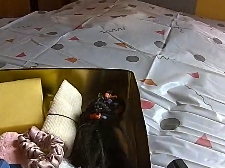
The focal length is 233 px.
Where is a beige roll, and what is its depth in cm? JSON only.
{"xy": [63, 117], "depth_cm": 28.2}
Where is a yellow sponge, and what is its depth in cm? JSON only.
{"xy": [17, 106], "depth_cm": 30.3}
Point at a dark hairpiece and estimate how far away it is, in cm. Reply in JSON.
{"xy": [102, 147], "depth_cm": 23.3}
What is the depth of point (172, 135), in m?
0.303
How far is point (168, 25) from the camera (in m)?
0.601
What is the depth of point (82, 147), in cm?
23.5
